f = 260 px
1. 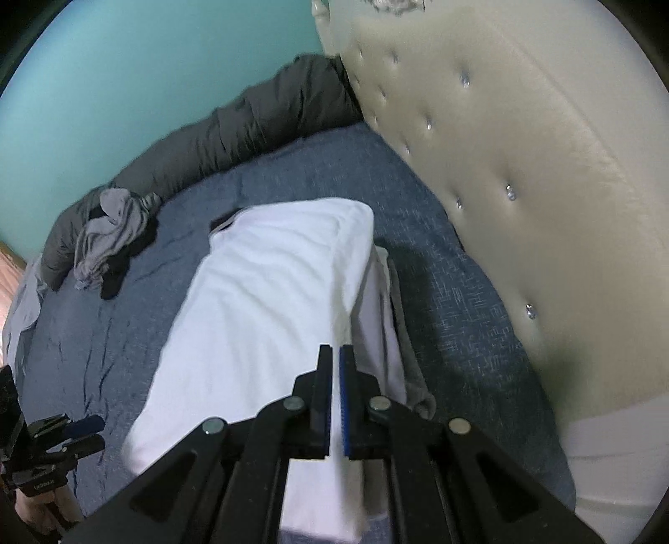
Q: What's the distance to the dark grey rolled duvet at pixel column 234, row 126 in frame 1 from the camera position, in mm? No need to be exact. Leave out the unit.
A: 601
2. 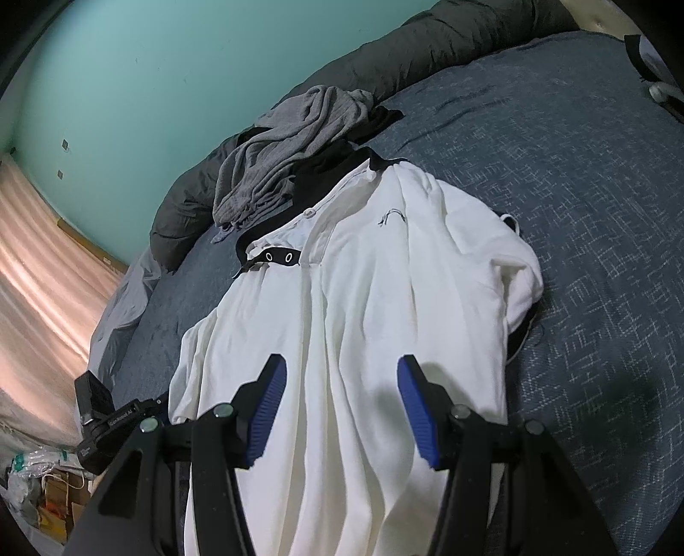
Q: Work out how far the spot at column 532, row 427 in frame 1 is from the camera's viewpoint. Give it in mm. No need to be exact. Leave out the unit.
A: 183
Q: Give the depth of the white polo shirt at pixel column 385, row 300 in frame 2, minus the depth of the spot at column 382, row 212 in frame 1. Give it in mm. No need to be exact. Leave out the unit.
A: -249
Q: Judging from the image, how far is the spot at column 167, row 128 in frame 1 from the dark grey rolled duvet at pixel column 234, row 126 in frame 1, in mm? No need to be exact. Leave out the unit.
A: 473
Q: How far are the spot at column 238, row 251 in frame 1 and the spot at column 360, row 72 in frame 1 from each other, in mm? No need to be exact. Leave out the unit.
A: 537
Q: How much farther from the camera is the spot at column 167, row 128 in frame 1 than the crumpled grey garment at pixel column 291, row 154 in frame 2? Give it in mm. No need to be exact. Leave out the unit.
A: 280
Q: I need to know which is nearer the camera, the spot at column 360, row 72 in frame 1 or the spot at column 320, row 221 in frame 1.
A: spot at column 320, row 221 in frame 1
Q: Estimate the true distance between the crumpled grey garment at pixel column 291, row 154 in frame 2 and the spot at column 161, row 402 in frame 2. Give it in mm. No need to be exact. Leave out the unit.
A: 492
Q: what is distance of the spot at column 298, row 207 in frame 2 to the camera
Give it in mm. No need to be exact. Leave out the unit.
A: 362
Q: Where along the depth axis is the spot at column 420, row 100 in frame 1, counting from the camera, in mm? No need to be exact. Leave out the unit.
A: 296
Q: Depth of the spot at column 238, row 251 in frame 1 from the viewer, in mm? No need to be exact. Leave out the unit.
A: 274
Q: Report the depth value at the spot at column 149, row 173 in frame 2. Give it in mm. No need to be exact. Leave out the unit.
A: 920
